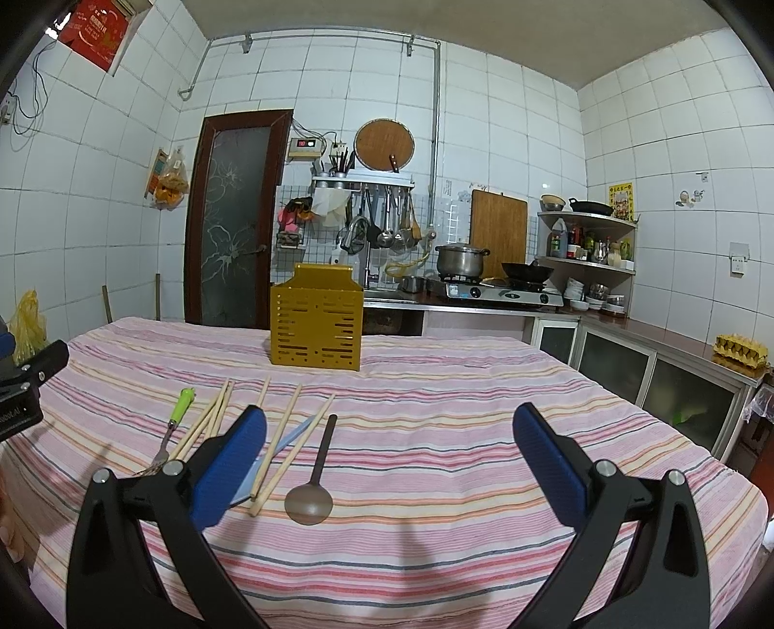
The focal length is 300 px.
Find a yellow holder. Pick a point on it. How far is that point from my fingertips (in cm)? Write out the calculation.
Where the fingertips would meet: at (391, 400), depth ≈ 12.9 cm
Yellow holder: at (318, 307), depth ≈ 46.3 cm
Ahead = object depth - fingertip depth = 46.3 - 12.9 = 33.4 cm
Right of the fingertips ≈ -11.2 cm
Down from the fingertips ≈ -5.4 cm
Distance = sqrt(ahead^2 + right^2 + down^2) = sqrt(33.4^2 + (-11.2)^2 + (-5.4)^2) = 35.6 cm
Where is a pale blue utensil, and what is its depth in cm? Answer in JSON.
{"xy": [302, 426], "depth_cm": 29.6}
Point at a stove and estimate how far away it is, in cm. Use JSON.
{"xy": [533, 295], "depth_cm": 142.2}
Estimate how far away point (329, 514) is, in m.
0.18
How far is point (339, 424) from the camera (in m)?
0.31
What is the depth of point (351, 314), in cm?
47.1
